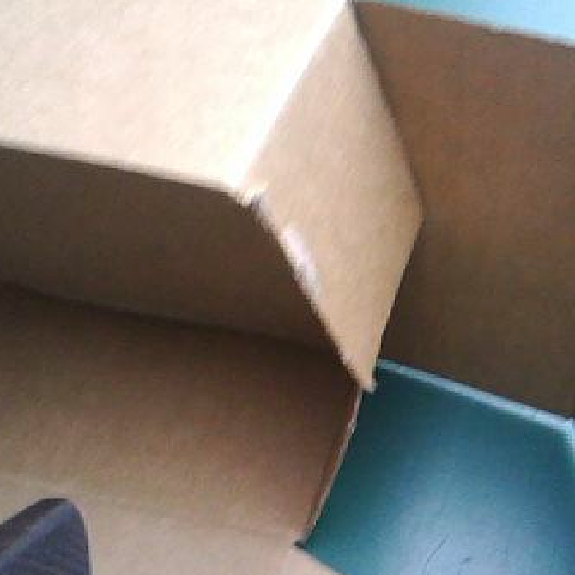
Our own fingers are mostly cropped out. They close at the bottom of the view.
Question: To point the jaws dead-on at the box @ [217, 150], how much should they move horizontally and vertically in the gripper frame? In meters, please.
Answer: 0.05m to the left / 0.04m up

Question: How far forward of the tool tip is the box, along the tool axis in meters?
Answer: 0.13m

